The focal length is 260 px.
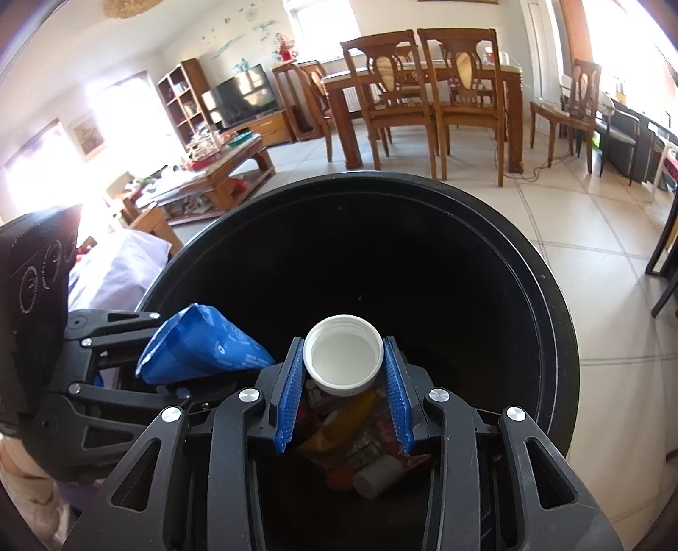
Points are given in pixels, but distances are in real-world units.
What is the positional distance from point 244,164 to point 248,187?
59.7 cm

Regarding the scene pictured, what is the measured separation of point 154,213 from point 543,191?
2338 millimetres

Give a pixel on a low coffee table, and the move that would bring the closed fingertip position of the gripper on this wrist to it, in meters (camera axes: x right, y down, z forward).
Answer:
[212,178], offset (-0.932, -0.817, 1.530)

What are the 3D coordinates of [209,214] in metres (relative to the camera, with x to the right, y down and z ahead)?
(-1.077, -0.583, 1.942)

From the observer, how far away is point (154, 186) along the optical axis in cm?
202.1

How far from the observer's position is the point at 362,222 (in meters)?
0.215

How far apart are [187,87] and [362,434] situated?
15.226 ft

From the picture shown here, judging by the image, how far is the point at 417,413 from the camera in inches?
2.81

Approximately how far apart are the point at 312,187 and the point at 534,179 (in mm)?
1901

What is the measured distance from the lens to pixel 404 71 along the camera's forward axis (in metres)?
1.114

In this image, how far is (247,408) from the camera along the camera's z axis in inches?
2.74

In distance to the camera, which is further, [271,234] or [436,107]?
[436,107]

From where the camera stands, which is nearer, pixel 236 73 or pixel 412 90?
pixel 412 90

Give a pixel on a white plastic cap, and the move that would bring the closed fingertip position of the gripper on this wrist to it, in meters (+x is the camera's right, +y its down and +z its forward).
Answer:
[343, 354], offset (0.001, -0.005, -0.014)

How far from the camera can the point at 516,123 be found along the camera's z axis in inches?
48.09

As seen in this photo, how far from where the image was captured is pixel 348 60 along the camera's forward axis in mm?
1095

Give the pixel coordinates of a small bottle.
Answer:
(377, 477)

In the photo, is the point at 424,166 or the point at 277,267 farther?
the point at 424,166

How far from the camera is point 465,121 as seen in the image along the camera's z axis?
1.232 metres

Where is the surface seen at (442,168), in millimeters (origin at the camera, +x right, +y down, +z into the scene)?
(675, -759, 1501)
